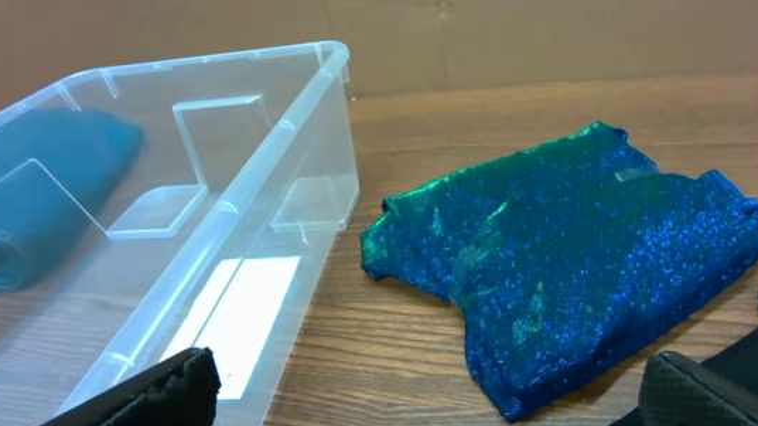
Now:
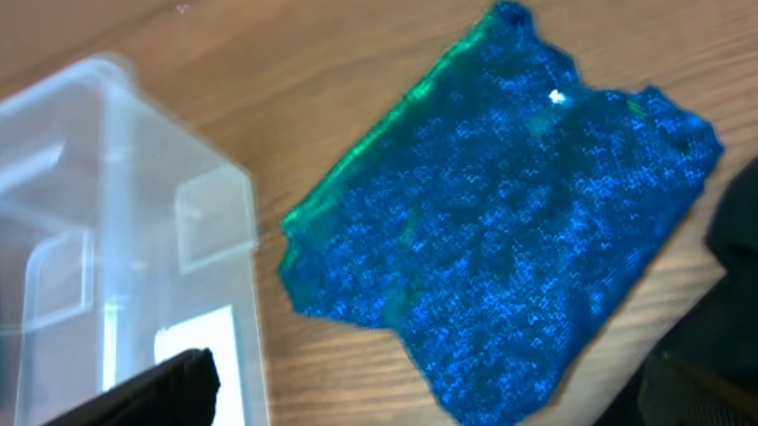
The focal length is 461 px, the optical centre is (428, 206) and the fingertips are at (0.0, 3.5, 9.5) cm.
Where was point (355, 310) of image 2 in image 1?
[421, 273]
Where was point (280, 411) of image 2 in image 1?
[303, 348]
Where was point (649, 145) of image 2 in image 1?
[715, 201]
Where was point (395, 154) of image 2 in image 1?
[502, 172]
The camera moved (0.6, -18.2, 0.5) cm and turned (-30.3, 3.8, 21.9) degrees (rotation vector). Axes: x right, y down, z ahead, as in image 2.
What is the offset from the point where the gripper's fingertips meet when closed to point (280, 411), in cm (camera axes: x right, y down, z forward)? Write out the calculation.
Match in image 1: (303, 348)
Lens distortion: small
With the camera's turn undone = (303, 348) rotated by (30.3, -3.8, -21.9) degrees = (291, 146)
Parallax in y = 146 - 411 = -265 px
Pixels from centre = 146 - 206 = -60 px
Depth = (focal length × move down - pixels from centre × move ahead) / parallax = (461 × (-18.2) - (-60) × 0.5) / (-265) = (-8390.2 - (-30)) / (-265) = -8360.2 / (-265) = 31.5 cm
Right of the camera = (x - centre x) × depth / focal length = (280 - 428) × 31.5 / 461 = -10.1 cm
Down from the camera = (y - centre y) × depth / focal length = (411 - 206) × 31.5 / 461 = 14.0 cm
From the fingertips = (right, down, depth) - fingertips = (-10.1, 14.0, 31.5) - (0.0, 3.5, 9.5) = (-10.1, 10.5, 22.0) cm
Between the fingers? no
